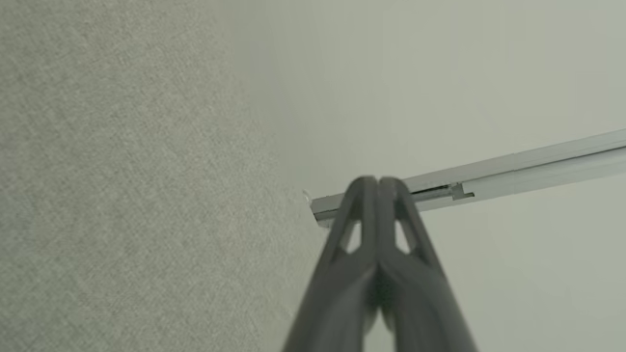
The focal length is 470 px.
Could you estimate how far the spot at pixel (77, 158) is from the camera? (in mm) 217 mm
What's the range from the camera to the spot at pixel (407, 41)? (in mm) 658 mm
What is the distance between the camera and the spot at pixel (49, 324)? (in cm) 18.8 cm
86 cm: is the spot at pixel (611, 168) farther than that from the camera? no
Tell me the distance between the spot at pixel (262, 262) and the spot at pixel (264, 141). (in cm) 10.6 cm
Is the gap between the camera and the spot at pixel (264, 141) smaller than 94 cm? yes
